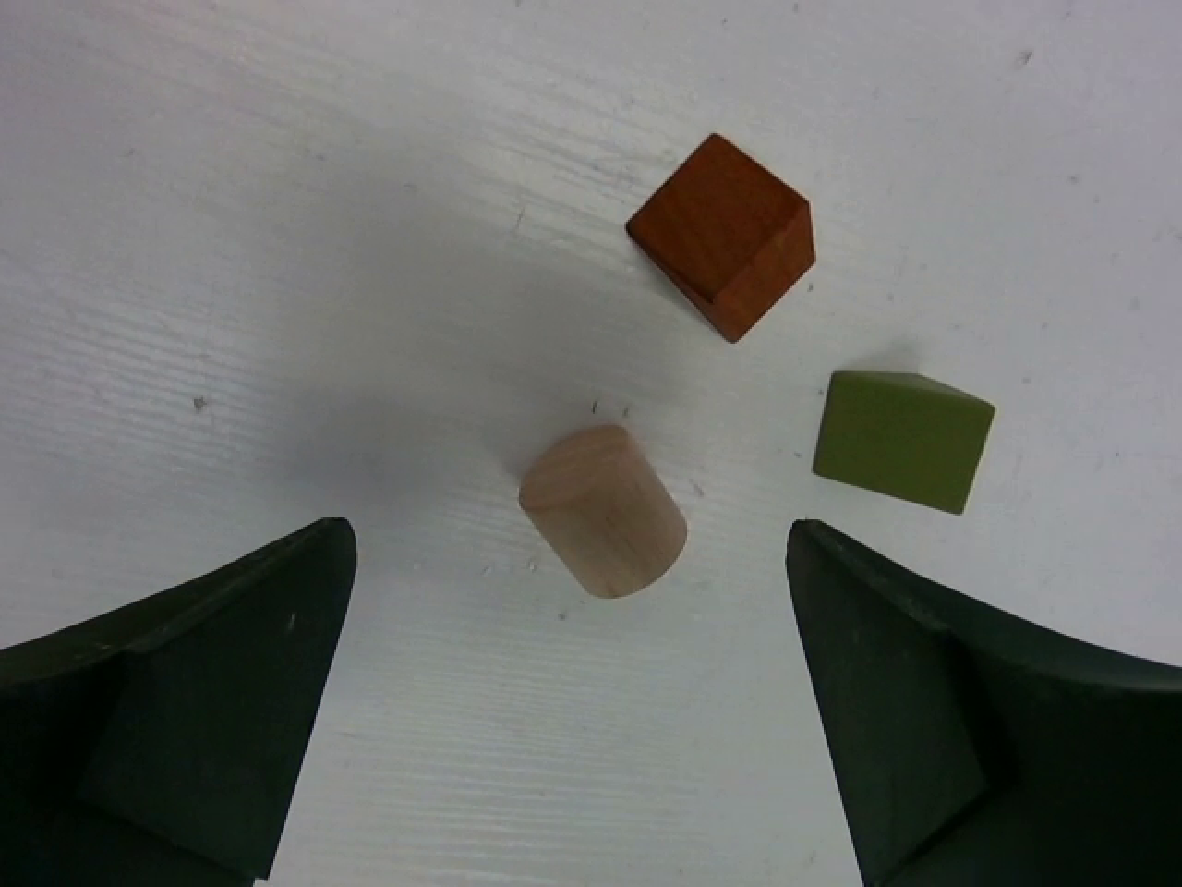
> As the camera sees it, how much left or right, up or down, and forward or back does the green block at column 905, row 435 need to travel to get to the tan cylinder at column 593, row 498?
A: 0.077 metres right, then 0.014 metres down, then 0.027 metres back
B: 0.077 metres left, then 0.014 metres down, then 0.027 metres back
B
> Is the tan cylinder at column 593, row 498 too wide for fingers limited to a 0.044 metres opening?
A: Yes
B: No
B
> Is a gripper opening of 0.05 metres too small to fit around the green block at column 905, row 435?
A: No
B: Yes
A
